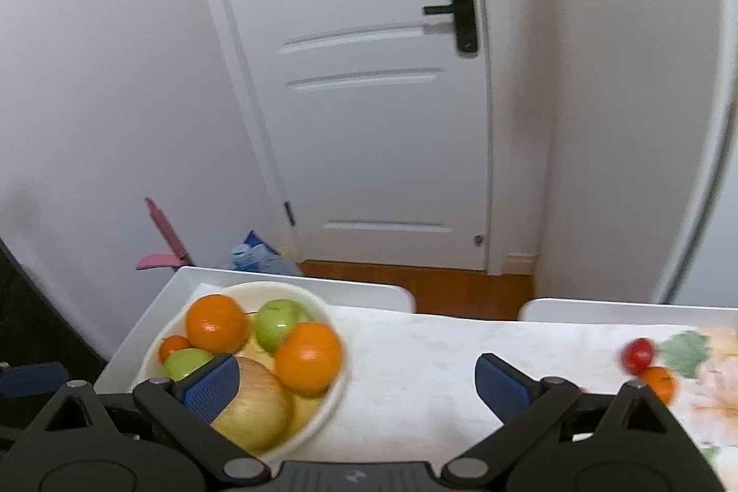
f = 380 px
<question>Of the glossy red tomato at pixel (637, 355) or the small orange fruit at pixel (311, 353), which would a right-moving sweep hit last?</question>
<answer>The glossy red tomato.</answer>
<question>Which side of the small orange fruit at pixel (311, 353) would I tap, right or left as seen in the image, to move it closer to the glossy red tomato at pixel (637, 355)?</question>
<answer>Left.</answer>
